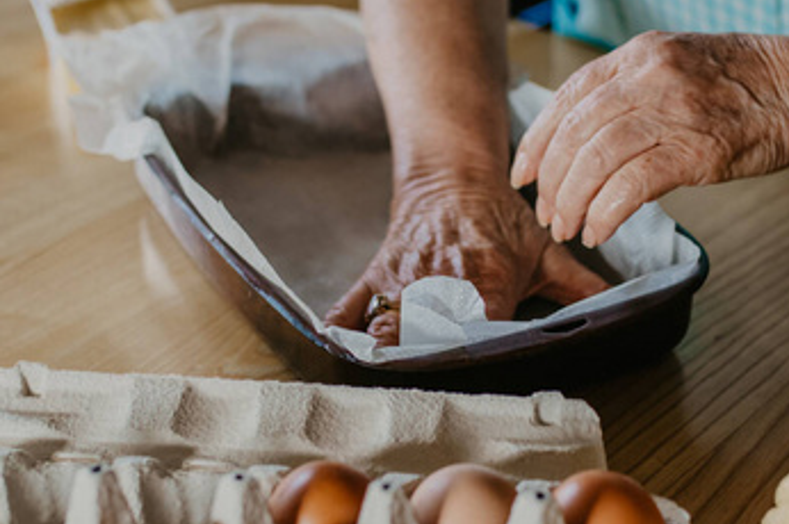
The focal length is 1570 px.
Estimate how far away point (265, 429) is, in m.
0.688
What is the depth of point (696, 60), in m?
0.784
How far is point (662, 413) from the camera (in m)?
0.766
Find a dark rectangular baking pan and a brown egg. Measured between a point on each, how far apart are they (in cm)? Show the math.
Dark rectangular baking pan: pixel (434, 372), depth ≈ 71.2 cm
Brown egg: pixel (612, 516), depth ≈ 59.9 cm
Difference across the image ≈ 8.9 cm
Depth difference = 71.2 - 59.9 = 11.3 cm
Total distance = sqrt(difference across the image^2 + depth difference^2) = sqrt(8.9^2 + 11.3^2) = 14.4 cm
